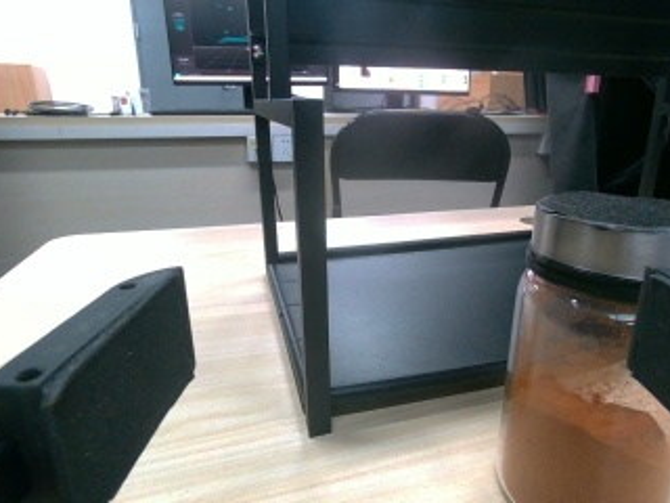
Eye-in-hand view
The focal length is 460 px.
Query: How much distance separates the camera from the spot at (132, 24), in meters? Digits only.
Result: 3.053
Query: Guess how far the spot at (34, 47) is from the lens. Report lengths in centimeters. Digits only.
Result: 310.9
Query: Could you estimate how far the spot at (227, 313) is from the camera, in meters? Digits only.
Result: 0.384
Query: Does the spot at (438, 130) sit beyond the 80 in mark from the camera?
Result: no
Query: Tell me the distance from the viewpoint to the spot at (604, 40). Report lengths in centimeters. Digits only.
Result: 36.6
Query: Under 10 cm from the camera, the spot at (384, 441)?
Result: no
